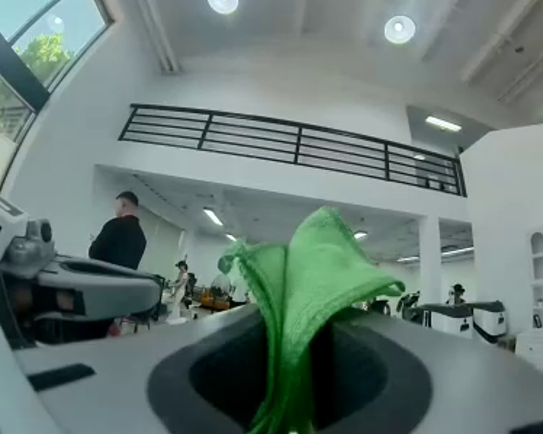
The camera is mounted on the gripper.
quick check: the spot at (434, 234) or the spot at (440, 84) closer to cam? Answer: the spot at (434, 234)
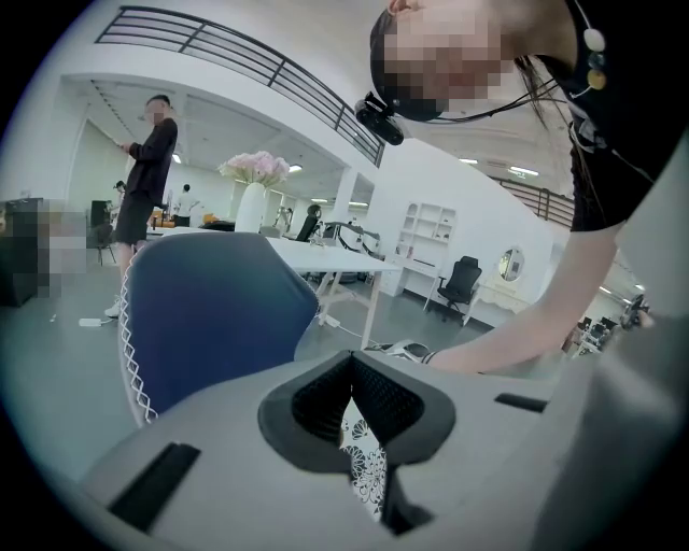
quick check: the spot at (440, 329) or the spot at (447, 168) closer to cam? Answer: the spot at (440, 329)
